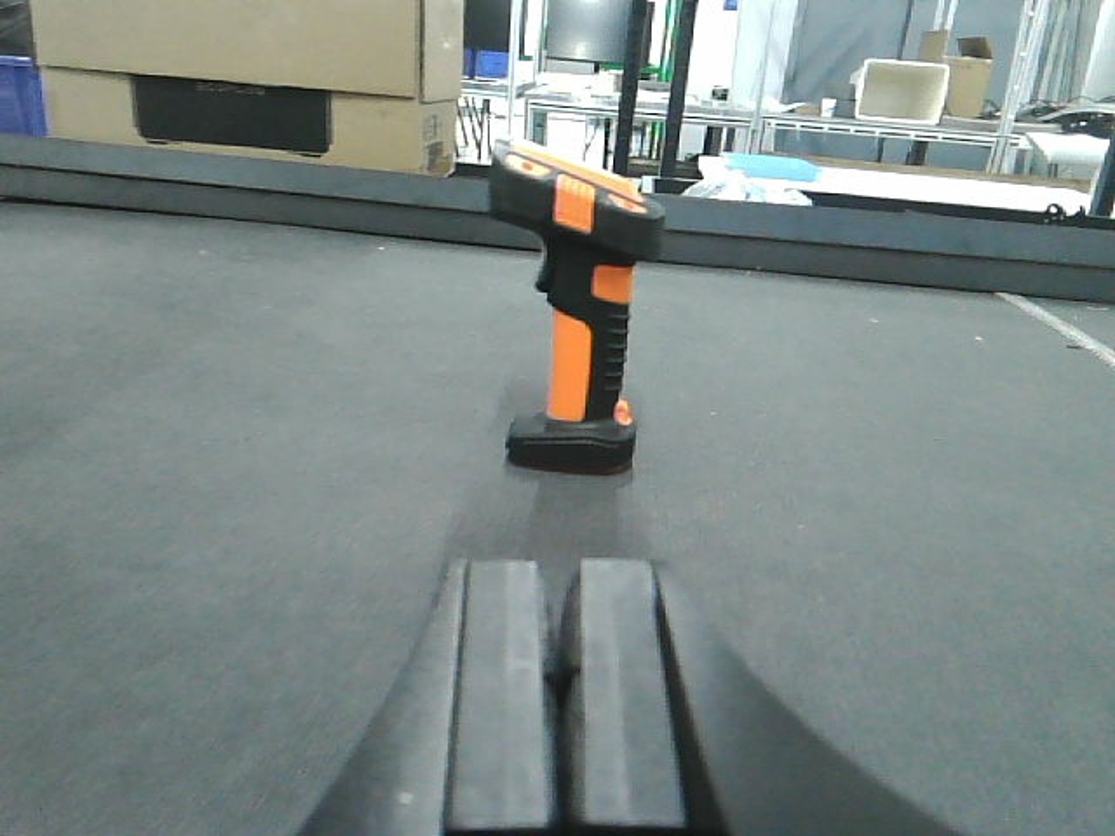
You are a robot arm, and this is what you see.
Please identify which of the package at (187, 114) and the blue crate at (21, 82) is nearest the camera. package
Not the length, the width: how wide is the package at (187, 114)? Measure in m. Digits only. 0.08
